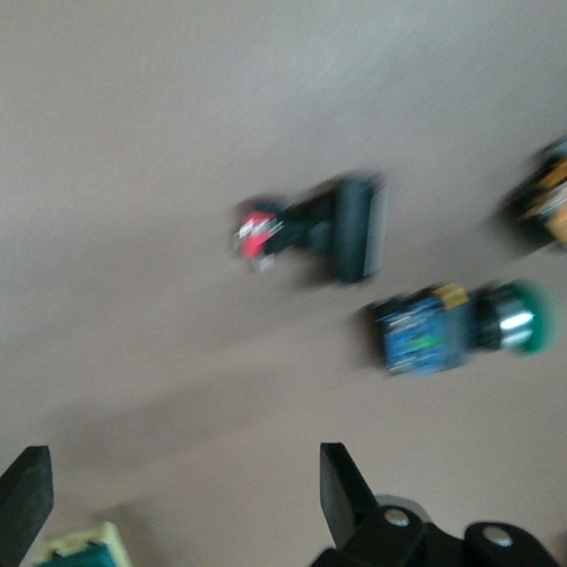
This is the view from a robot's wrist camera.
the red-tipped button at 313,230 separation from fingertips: 11.1 centimeters.
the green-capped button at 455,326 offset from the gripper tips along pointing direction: 5.8 centimeters.
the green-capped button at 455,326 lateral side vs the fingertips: Right.
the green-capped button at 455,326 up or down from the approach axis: Up.
